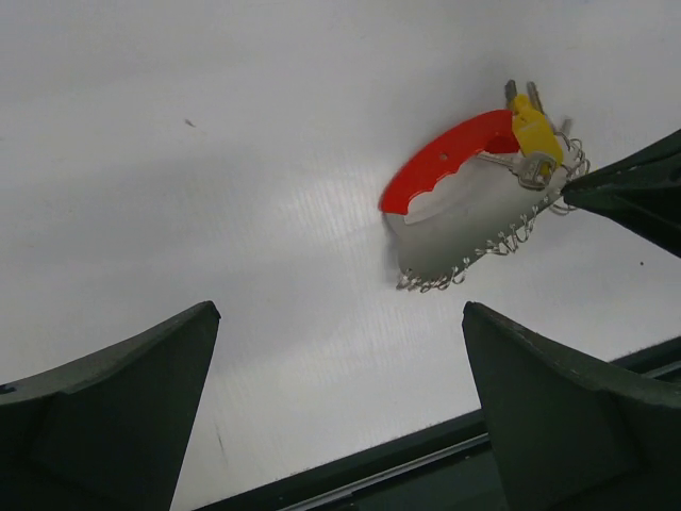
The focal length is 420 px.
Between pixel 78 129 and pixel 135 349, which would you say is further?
pixel 78 129

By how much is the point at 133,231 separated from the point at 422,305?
214 mm

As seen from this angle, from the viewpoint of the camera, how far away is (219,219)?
0.286 m

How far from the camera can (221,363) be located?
0.299m

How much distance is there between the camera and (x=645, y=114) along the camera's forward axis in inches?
13.62

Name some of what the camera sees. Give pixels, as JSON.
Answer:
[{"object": "keyring", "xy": [457, 213]}]

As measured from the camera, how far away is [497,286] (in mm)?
336

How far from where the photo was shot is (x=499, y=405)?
116 mm

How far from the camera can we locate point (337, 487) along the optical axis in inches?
13.08

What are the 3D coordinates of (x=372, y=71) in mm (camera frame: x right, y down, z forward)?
(21, -134, 294)

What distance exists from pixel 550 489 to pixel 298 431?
0.256 metres

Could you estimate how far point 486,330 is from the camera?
126 mm

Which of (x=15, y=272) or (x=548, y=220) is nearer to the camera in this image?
(x=15, y=272)

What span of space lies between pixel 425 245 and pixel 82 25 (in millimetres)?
267

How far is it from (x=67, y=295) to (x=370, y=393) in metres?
0.225

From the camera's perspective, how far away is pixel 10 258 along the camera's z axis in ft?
0.865

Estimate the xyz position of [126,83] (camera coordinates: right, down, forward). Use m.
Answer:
(-0.138, -0.114, 0.263)

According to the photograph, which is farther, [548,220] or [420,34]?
[548,220]
